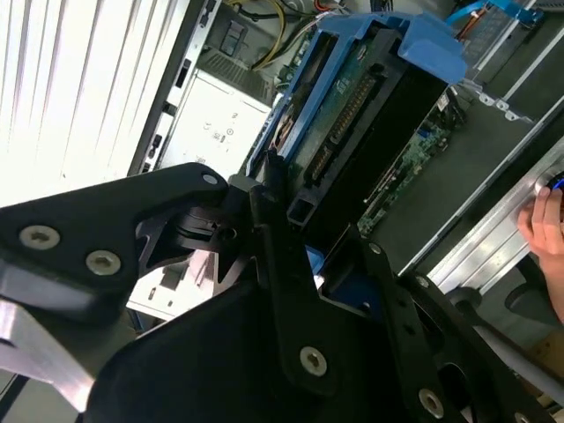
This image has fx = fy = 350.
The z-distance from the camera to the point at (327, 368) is 6.5 centimeters.
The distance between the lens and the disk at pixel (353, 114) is 11.2 centimeters.
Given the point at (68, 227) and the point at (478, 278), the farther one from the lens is the point at (478, 278).
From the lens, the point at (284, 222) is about 10.2 centimeters away.
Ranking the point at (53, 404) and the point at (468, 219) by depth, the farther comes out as the point at (53, 404).
